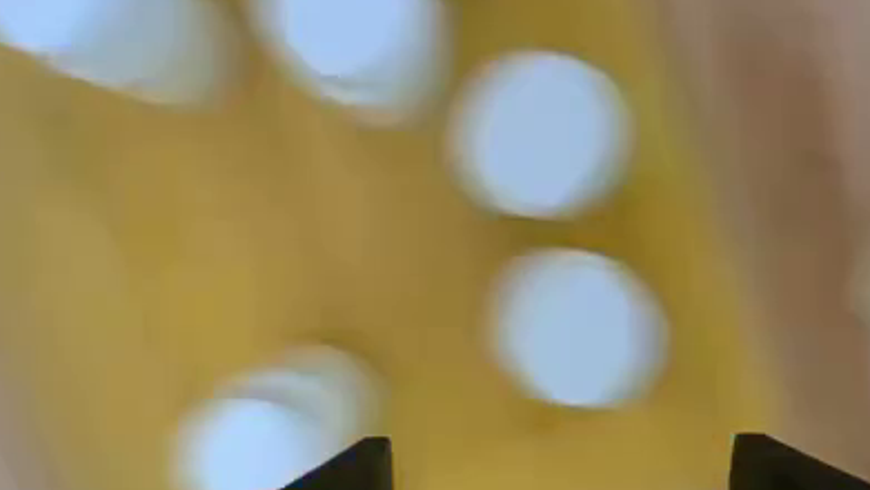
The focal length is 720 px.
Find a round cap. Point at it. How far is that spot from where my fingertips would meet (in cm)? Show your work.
Where the fingertips would meet: at (570, 470), depth ~ 11.0 cm
Round cap: at (579, 328), depth ~ 17.6 cm
Forward = object depth - fingertip depth = 17.6 - 11.0 = 6.6 cm
Right of the fingertips ~ 0.8 cm
Down from the fingertips ~ -2.3 cm
Distance = sqrt(forward**2 + right**2 + down**2) = sqrt(6.6**2 + 0.8**2 + (-2.3)**2) = 7.0 cm
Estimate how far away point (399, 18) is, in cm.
16.5
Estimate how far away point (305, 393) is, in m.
0.20
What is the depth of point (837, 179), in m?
0.24
